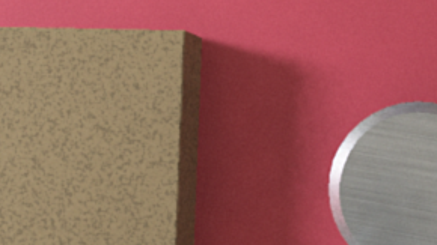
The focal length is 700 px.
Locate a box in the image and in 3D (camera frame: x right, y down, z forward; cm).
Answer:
(30, 179), at (-9.9, 3.1, 38.7)

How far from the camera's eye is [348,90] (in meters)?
0.373

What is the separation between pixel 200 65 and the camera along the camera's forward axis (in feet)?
1.297

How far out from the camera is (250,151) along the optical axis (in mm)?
388

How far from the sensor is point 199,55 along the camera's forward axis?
0.391 metres

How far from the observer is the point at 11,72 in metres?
0.390

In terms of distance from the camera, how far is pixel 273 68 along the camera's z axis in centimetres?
38.4

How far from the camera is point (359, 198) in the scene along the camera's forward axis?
0.826ft

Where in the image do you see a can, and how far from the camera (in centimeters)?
(419, 189), 24.6 centimeters
